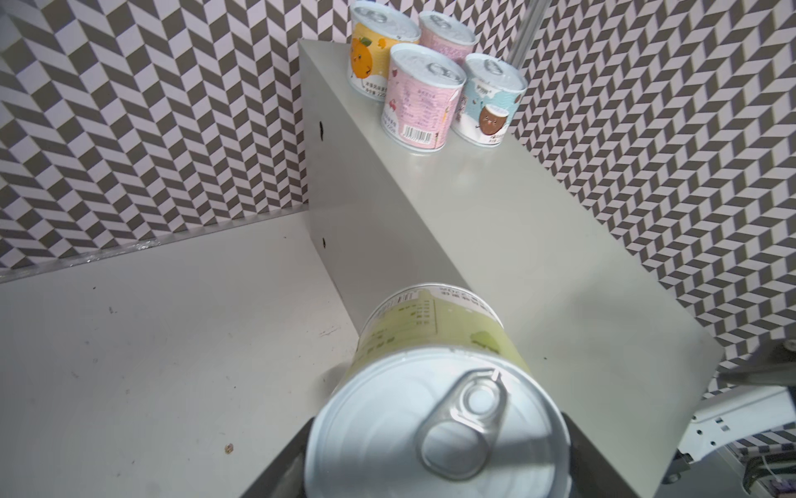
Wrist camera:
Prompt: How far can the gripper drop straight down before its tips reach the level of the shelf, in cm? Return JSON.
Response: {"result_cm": 6.3}

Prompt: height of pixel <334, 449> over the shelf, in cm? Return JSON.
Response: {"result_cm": 7.3}

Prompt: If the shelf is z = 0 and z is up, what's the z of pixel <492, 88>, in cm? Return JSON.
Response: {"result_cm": 5.9}

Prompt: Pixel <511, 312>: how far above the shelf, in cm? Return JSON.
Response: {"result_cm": 0.0}

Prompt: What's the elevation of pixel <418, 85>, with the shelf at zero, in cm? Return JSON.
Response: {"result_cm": 5.8}

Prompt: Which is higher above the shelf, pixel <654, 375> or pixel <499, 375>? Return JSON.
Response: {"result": "pixel <499, 375>"}

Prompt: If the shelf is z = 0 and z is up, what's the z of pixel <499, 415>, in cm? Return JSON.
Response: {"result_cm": 9.4}

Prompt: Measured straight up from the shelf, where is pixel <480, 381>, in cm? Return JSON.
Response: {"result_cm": 9.9}

